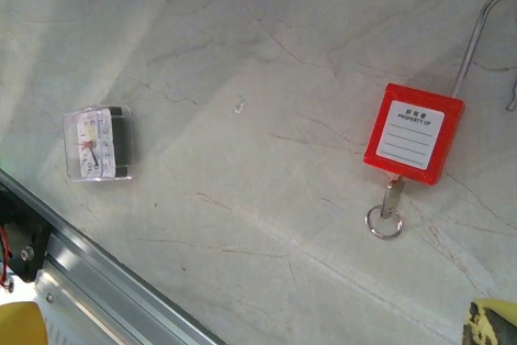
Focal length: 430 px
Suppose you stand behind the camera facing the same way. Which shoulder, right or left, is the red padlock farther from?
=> left
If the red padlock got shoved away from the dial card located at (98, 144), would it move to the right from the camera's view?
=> yes
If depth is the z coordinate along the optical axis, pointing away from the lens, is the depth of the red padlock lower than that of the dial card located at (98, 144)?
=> yes
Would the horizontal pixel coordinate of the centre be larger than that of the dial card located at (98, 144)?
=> yes
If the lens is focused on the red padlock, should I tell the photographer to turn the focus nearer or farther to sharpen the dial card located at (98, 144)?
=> farther
